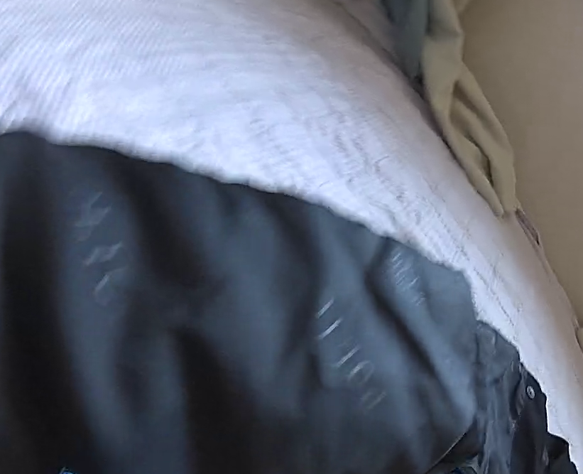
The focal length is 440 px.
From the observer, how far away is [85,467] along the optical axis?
0.10 meters

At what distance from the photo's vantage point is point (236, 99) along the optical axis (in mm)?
377

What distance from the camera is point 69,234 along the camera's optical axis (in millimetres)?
121

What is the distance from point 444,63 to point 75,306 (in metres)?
0.77

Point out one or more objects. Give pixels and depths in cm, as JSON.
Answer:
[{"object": "jacket sleeve", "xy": [103, 320], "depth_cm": 11.8}]

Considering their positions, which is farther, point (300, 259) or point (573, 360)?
point (573, 360)

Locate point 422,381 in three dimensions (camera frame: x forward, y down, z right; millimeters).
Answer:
(180, 61, 59)

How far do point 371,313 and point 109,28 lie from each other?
318 millimetres

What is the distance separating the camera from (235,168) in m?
0.32

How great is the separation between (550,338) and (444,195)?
1.083 ft

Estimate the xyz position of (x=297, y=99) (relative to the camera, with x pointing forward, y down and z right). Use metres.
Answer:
(0.458, -0.149, 0.008)

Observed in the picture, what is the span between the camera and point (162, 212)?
14.9cm

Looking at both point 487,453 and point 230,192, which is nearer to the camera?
point 230,192

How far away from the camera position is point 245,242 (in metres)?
0.16

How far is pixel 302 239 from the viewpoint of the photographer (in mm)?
182

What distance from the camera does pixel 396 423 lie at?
16.3cm

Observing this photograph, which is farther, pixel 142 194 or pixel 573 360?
pixel 573 360

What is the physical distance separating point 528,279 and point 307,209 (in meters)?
0.66
